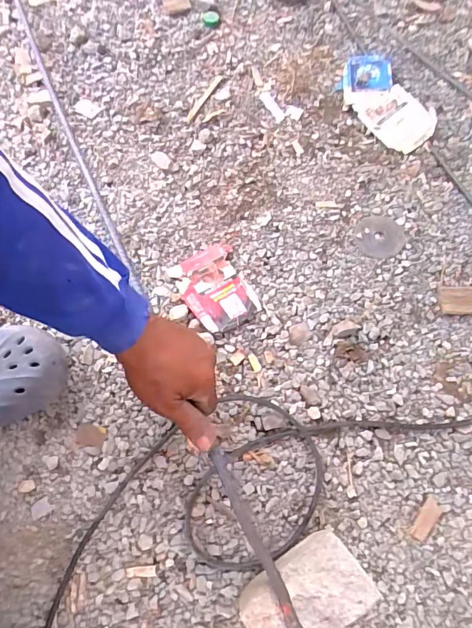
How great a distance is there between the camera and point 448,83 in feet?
2.307

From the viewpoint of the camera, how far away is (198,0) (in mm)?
768

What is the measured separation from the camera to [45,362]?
0.451 meters

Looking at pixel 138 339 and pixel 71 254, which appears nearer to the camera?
pixel 71 254

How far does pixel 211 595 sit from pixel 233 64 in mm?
756

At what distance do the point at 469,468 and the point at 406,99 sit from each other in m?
0.550

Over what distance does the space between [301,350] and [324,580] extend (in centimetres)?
24.1

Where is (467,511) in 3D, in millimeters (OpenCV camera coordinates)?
(246, 210, 451)

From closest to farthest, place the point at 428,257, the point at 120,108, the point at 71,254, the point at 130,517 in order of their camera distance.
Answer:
the point at 71,254 → the point at 130,517 → the point at 428,257 → the point at 120,108

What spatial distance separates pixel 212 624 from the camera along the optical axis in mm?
412

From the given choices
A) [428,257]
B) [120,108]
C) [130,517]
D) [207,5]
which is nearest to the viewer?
[130,517]

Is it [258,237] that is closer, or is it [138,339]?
[138,339]

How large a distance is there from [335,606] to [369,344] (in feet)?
0.906

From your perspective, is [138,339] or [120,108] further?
[120,108]

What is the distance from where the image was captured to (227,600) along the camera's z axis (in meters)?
0.419

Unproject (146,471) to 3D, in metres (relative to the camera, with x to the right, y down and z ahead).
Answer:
(-0.098, 0.172, 0.464)

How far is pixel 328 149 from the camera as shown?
0.647m

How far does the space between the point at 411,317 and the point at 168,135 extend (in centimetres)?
44.0

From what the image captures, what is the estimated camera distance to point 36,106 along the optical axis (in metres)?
0.627

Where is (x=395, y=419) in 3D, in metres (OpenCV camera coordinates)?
(0.182, 0.120, 0.484)

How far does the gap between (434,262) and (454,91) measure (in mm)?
337

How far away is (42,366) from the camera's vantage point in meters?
0.448

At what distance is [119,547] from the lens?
438 millimetres
